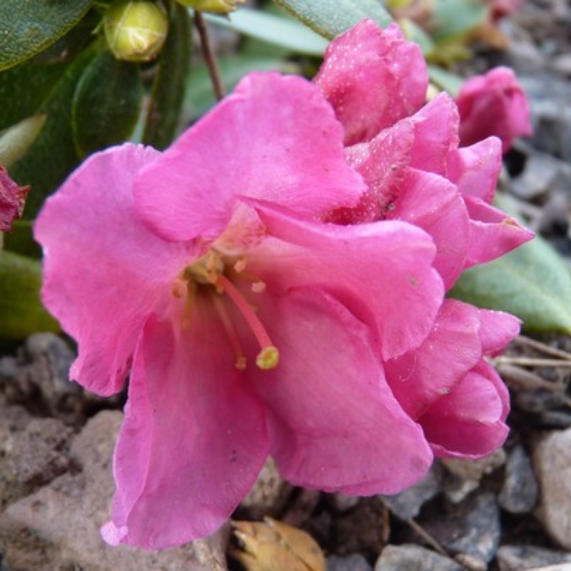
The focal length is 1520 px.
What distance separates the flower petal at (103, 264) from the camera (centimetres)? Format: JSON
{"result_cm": 14.0}
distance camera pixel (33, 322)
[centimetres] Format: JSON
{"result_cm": 19.2}
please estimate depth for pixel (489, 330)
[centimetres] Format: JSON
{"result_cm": 15.2}
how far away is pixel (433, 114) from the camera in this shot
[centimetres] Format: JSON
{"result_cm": 14.9}
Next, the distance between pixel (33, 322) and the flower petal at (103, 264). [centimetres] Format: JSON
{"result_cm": 5.5}
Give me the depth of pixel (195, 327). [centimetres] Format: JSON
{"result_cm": 16.2}
